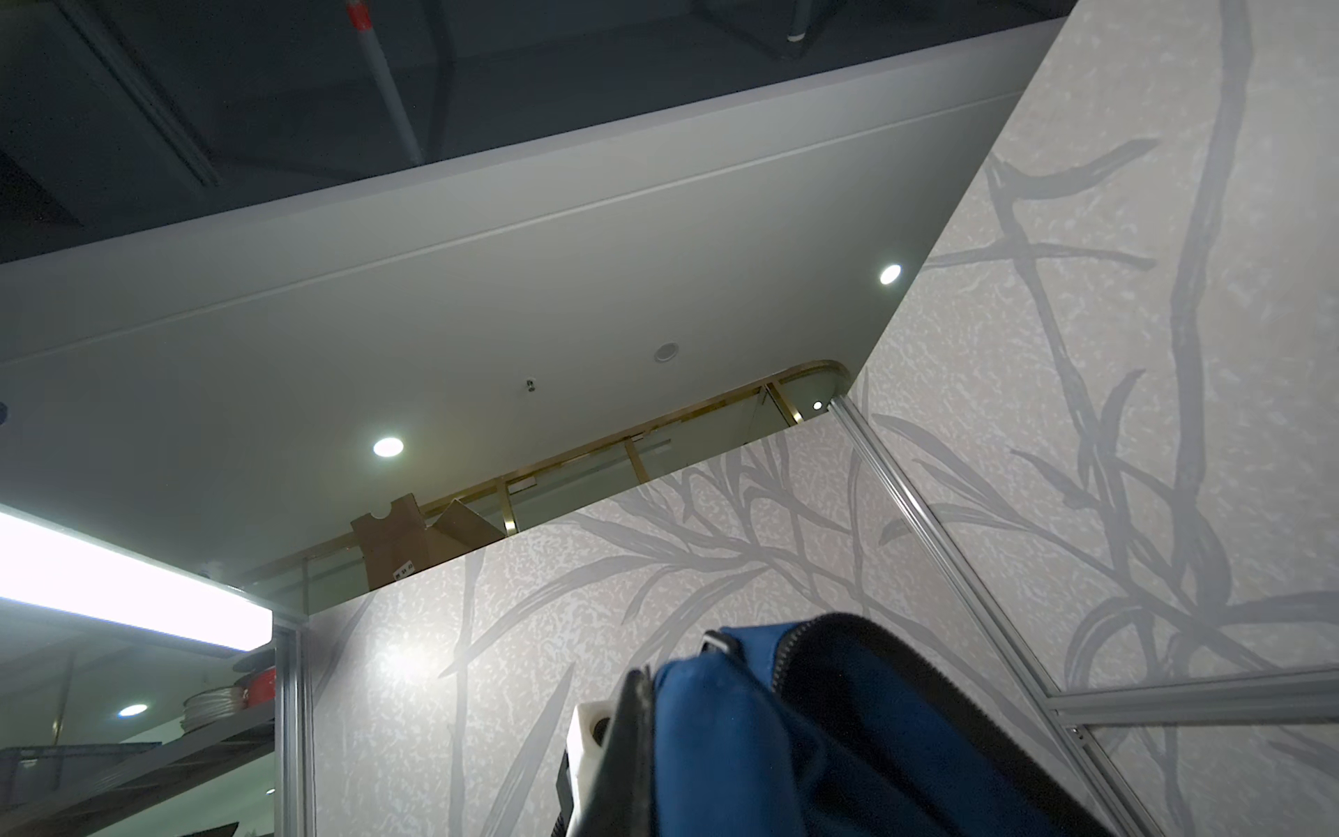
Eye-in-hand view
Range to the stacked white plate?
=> approximately 171.3 centimetres
